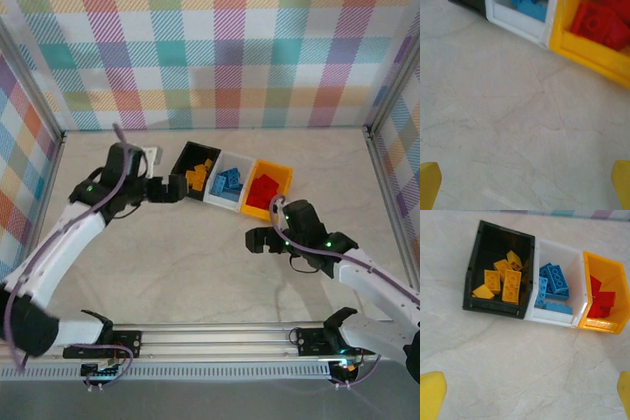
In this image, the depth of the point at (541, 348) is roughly 14.5 inches.
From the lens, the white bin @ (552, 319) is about 14.1 inches away.
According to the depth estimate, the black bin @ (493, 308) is 13.0 inches from the camera.
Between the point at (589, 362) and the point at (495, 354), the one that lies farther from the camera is the point at (589, 362).
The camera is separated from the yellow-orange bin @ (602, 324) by 15.3 inches.
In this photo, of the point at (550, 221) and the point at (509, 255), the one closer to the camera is the point at (509, 255).
